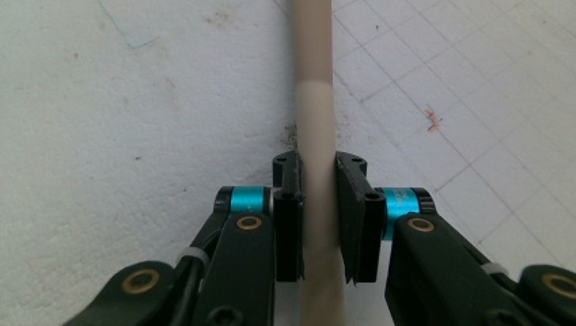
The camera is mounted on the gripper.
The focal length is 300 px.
Quick one: depth of the spatula near x=315, y=136? 97 mm.
Is it more than 50 mm from the camera to pixel x=375, y=156? (yes/no) Yes.
What is the distance between the camera and pixel x=492, y=254? 110 mm.
Estimate the camera's range to pixel x=116, y=246. 104 mm.
I want the depth gap: how far behind pixel x=352, y=227 is pixel x=19, y=207? 29 mm.
Say whether pixel x=409, y=270 is located less than 35 mm from the camera that shot this. (yes/no) No.
